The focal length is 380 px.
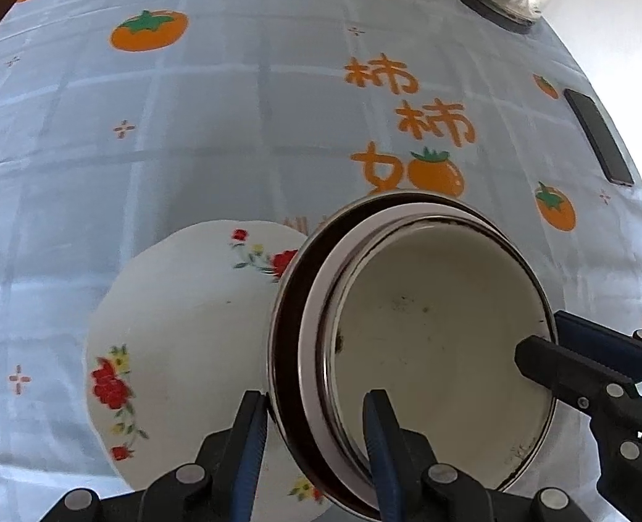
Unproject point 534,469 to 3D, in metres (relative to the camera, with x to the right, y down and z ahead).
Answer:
(0.179, 0.166, 0.242)

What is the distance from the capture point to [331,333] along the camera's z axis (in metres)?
0.107

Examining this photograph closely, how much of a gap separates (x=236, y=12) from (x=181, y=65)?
0.388ft

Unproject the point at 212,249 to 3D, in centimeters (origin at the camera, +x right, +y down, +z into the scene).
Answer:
(-6.5, -0.7, 22.2)

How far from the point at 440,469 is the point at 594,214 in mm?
426

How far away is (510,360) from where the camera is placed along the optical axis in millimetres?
149

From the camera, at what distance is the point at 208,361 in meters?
0.222

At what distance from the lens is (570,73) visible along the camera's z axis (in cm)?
49.3

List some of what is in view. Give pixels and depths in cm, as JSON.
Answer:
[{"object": "tablecloth", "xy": [209, 138], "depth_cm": 29.5}, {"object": "flowered plate", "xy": [184, 372], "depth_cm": 21.5}]

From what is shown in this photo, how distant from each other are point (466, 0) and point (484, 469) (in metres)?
0.657

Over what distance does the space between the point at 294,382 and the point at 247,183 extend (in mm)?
208

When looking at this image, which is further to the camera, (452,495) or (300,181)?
(300,181)

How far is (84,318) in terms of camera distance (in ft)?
0.739

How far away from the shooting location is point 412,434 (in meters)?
0.090

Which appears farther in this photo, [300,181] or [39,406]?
[300,181]

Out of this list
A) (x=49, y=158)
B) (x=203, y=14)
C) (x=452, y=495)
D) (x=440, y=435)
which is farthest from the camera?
(x=203, y=14)

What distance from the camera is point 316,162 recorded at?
0.303 meters

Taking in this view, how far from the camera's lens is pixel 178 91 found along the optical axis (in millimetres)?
310
